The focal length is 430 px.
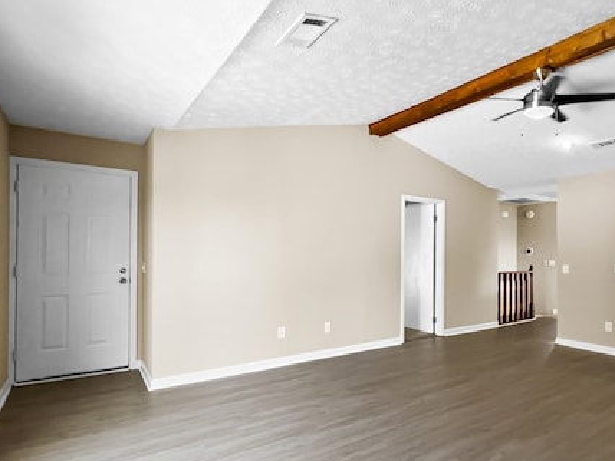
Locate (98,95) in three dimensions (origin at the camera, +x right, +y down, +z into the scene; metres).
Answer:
(-1.53, -1.01, 3.40)

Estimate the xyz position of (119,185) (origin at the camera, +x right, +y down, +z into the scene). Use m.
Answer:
(-1.93, -0.47, 4.78)

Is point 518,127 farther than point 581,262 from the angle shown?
No

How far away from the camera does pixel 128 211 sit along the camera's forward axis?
4.81 metres

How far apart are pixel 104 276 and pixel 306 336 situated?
2.22 metres

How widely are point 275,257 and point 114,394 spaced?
75.6 inches

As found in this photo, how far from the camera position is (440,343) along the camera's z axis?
571cm

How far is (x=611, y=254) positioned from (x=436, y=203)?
239 cm

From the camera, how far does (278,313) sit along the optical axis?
478 centimetres

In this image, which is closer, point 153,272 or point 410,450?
point 410,450

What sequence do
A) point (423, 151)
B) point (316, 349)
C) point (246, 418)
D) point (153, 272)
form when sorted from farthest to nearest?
1. point (423, 151)
2. point (316, 349)
3. point (153, 272)
4. point (246, 418)

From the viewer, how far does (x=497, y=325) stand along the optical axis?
6856 millimetres

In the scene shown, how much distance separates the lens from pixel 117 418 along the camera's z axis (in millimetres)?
3506

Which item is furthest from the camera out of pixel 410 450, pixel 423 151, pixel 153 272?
pixel 423 151

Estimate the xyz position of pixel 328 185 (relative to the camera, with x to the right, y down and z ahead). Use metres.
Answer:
(0.27, -0.54, 5.15)

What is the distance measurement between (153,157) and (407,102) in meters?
2.58

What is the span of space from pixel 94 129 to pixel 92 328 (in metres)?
1.98

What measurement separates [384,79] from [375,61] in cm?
45

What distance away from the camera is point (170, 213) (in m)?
4.25

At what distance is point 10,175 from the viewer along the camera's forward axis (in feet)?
14.1

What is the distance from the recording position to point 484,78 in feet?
11.9

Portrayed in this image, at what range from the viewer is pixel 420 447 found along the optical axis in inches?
111

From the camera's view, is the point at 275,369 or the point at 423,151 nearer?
the point at 275,369
